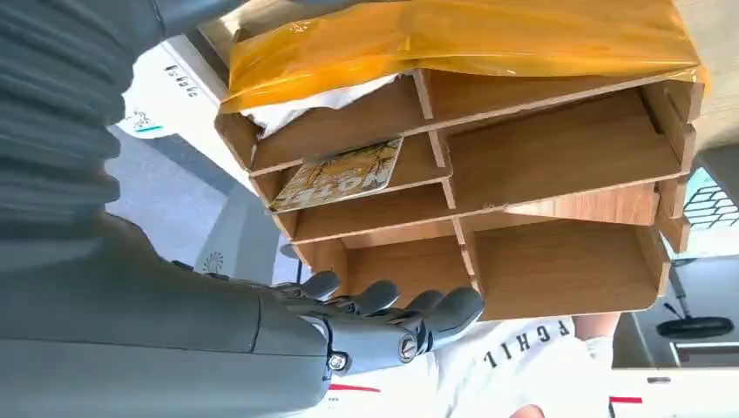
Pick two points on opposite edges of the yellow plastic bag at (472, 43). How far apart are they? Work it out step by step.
Real size ≈ 20.1 cm
Opposite edges: (230, 62), (684, 27)
Size in pixels = √((684 − 230)² + (62 − 27)²) = 455 px
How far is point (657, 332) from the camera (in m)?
2.093
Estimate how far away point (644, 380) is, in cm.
221.0
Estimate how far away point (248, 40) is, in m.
0.201
